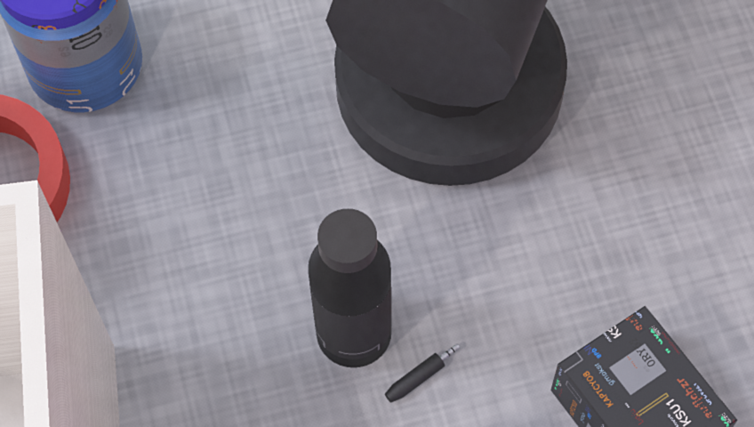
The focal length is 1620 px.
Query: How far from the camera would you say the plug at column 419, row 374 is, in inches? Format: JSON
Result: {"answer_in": 36.0}
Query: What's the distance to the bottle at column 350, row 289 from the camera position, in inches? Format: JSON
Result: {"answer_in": 32.6}
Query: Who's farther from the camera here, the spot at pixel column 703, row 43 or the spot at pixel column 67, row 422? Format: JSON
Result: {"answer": "spot at pixel column 703, row 43"}
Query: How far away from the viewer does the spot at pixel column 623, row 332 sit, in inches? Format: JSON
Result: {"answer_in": 34.8}
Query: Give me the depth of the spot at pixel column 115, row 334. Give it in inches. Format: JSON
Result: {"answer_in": 36.9}
